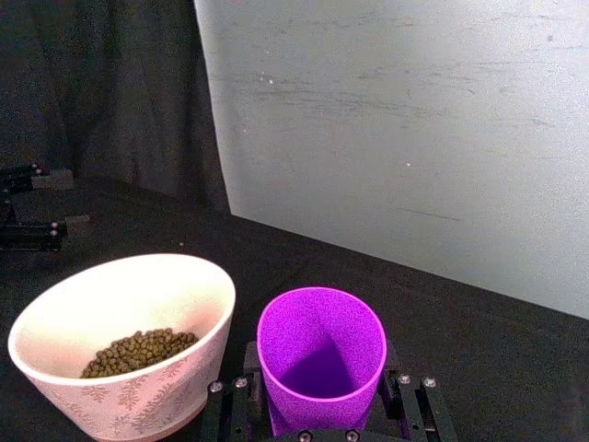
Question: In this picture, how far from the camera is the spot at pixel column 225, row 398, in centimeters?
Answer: Roughly 13.3 cm.

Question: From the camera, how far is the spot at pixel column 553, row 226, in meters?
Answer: Around 0.586 m.

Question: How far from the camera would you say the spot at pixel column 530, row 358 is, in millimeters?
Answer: Around 296 mm.

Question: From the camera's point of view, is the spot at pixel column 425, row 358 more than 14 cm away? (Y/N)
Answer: Y

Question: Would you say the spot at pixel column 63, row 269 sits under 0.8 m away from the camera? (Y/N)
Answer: Y

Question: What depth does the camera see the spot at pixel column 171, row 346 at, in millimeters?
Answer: Looks like 286 mm.

